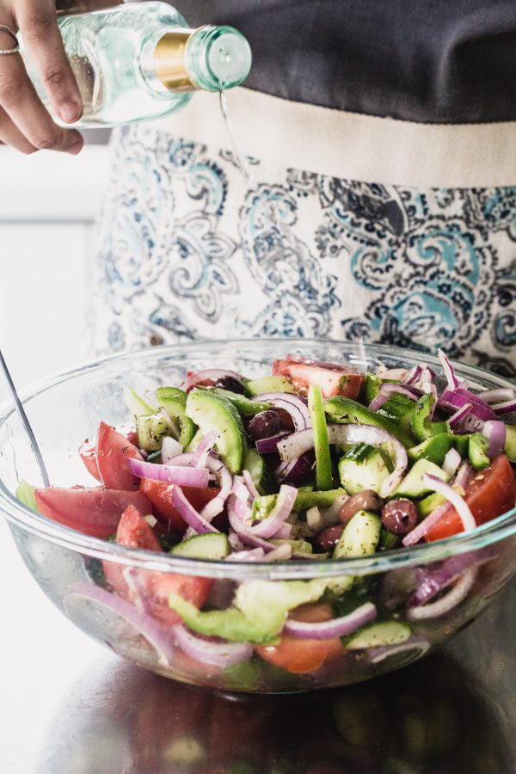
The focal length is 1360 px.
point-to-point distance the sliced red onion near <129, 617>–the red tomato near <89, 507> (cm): 7.7
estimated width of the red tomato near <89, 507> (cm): 2.5
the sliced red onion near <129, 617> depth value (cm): 66.7
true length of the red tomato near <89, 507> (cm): 6.0
